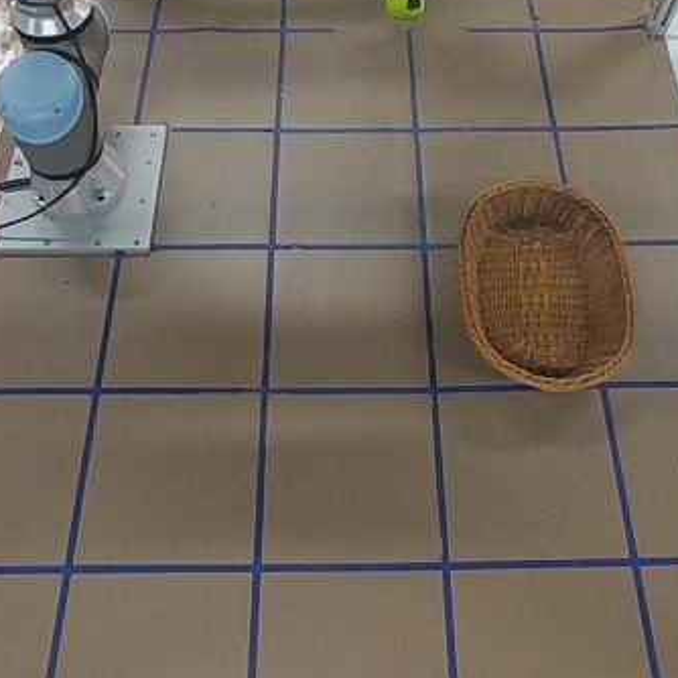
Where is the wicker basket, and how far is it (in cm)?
(547, 273), 113.6 cm
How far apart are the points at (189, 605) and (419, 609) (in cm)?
28.3
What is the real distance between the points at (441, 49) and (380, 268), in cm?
49.3
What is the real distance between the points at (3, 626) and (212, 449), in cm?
32.3
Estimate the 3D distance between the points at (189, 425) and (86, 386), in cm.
16.3
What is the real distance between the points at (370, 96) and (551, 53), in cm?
35.3
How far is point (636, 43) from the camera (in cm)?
139.2
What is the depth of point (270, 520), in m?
0.977
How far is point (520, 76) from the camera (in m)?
1.355
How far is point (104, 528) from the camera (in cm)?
97.4
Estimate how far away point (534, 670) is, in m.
0.886
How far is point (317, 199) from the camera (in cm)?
123.0
